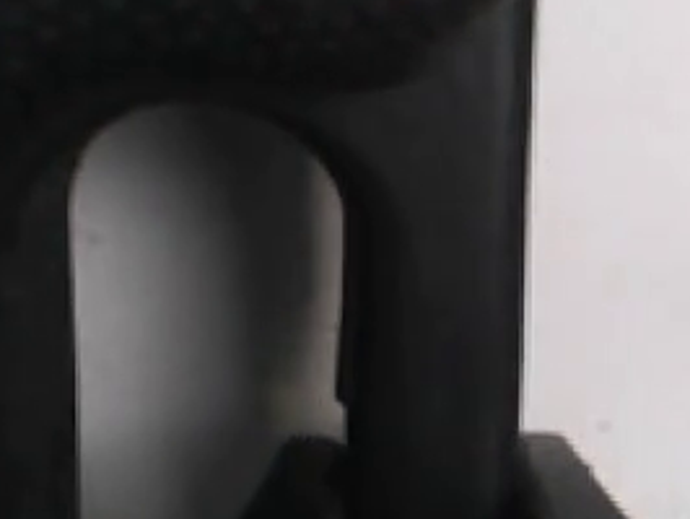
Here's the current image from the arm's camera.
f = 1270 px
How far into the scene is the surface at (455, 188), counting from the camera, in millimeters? 94 millimeters
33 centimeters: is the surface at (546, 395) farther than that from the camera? No
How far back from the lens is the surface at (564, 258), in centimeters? 13.3 centimeters
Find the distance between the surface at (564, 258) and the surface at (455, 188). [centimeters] 4.2 centimeters
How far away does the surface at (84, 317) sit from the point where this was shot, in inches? 5.2 inches
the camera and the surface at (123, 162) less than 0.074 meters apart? No
